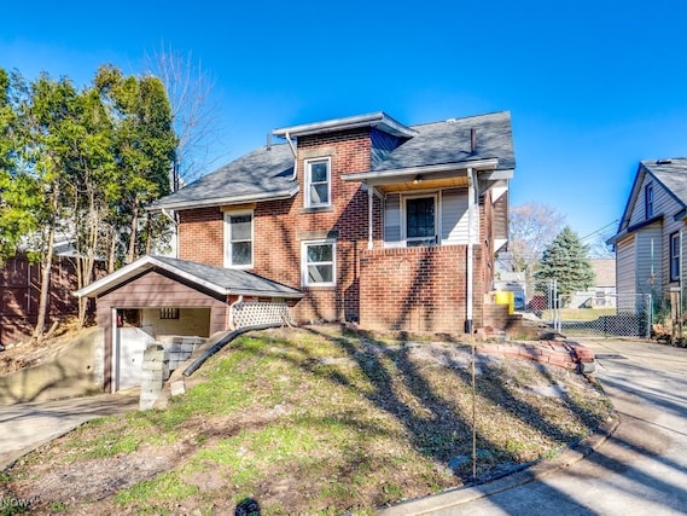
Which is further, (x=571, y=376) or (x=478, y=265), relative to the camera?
(x=478, y=265)

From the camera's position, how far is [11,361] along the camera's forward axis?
40.8 feet

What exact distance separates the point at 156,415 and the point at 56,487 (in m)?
1.61

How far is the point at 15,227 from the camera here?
12.7 metres

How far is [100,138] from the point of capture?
13.9m

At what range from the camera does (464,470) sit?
13.4 feet

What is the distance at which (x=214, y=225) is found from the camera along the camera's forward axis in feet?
44.6

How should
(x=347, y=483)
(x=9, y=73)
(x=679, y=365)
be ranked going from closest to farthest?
(x=347, y=483) → (x=679, y=365) → (x=9, y=73)

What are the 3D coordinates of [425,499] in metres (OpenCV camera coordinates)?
(0.66, 1.95, 3.59)

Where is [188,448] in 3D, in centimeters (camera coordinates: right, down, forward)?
(-157, 194, 455)

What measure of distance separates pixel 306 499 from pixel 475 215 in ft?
28.0

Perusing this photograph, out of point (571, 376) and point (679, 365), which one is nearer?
point (571, 376)

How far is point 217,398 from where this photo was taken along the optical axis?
19.2 feet

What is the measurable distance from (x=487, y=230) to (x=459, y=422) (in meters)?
8.61

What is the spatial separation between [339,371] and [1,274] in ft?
46.2

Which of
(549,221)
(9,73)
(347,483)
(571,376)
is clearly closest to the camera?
(347,483)

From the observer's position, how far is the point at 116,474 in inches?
165

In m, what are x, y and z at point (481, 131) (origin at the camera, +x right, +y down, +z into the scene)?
(3.98, -3.66, 12.81)

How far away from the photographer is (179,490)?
3727 mm

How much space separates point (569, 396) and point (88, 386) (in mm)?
10714

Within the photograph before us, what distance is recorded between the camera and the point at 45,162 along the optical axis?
43.4 feet

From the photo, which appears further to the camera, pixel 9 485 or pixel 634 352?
pixel 634 352

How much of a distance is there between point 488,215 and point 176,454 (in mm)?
11766
